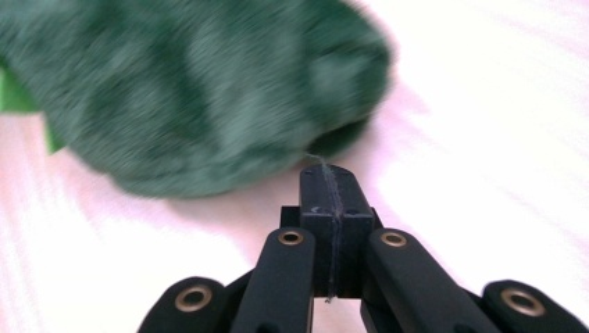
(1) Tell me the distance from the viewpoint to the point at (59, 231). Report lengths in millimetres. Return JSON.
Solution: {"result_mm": 154}
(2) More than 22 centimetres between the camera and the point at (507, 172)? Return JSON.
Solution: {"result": false}
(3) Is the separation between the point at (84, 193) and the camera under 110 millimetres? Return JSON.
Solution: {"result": false}
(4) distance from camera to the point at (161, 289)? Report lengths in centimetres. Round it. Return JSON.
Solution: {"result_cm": 14}
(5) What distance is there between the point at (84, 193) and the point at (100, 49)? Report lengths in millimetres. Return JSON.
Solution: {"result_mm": 83}
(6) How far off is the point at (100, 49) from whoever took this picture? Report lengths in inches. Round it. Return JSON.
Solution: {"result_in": 5}
